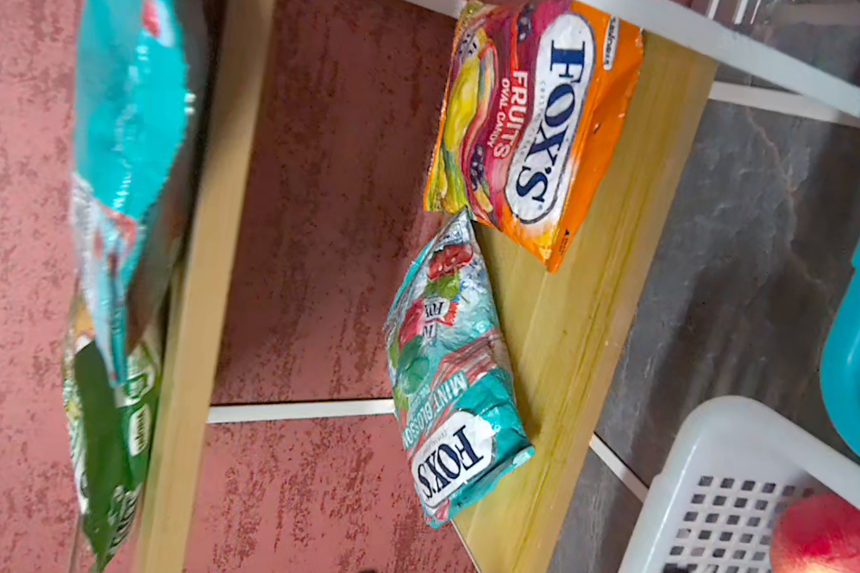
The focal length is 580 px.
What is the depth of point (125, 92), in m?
0.142
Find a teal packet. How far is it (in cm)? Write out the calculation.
Pixel: (467, 445)
Edges: (417, 256), (482, 497)
Size in the image = √((482 − 417)² + (497 − 256)²) = 250 px
Actual size ≈ 14.2 cm
Distance from the camera = focal length × actual size ÷ size in the image = 580 × 14.2 ÷ 250 = 32.9 cm
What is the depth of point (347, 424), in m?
0.452
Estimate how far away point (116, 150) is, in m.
0.147
